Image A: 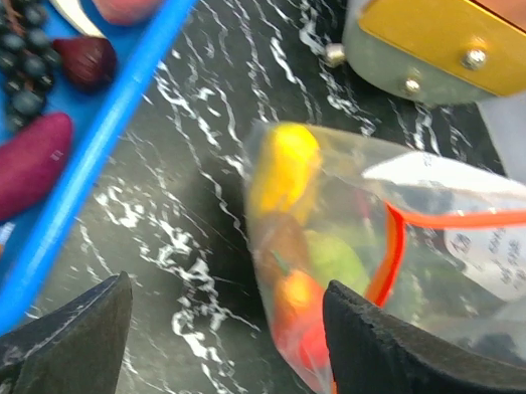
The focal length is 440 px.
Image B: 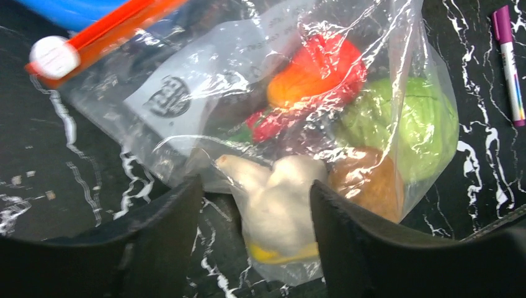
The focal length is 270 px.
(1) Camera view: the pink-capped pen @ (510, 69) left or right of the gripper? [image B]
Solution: right
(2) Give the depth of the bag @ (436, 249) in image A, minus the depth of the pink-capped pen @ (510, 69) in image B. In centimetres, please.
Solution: -10.3
